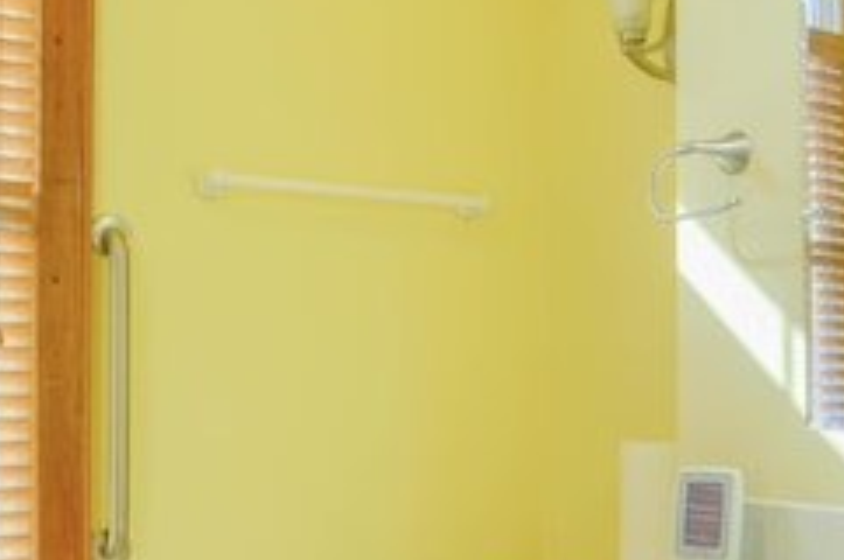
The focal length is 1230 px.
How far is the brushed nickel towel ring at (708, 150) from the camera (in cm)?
188.7
